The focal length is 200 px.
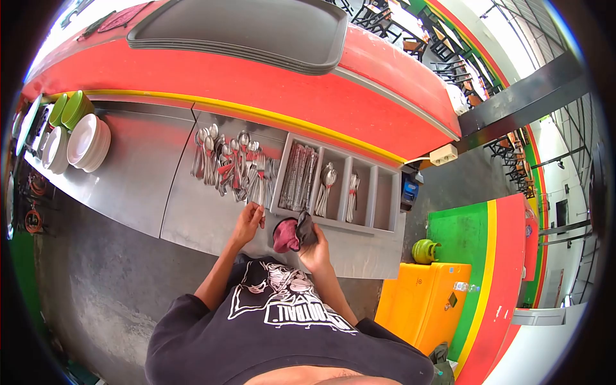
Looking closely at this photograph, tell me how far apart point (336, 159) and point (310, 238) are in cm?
36.0

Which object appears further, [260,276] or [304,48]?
[260,276]

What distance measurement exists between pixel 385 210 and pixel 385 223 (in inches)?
2.12

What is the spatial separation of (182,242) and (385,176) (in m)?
0.818

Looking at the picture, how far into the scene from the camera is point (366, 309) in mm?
1605

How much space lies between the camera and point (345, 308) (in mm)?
437

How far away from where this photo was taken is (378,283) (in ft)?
5.383

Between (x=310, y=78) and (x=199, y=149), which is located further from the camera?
(x=199, y=149)

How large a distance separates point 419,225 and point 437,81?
174.4 centimetres

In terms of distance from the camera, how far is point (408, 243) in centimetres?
180.7

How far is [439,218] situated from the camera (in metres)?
1.801

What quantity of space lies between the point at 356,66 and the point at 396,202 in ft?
1.788

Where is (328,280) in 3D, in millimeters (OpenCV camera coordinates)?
(56, 224, 468)

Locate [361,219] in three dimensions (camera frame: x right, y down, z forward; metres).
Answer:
(0.219, 0.105, 0.757)

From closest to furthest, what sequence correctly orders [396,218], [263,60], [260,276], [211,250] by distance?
[263,60] → [260,276] → [211,250] → [396,218]

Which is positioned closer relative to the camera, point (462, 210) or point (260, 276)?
point (260, 276)

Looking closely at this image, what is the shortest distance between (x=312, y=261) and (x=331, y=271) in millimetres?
55

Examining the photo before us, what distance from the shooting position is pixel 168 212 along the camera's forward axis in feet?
1.879

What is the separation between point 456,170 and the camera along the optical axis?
2.255 metres

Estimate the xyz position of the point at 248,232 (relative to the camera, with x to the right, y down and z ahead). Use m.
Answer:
(-0.146, 0.102, 0.482)

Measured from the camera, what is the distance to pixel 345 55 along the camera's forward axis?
397 millimetres

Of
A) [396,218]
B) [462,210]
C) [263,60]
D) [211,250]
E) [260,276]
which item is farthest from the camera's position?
[462,210]

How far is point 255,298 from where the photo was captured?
1.137ft
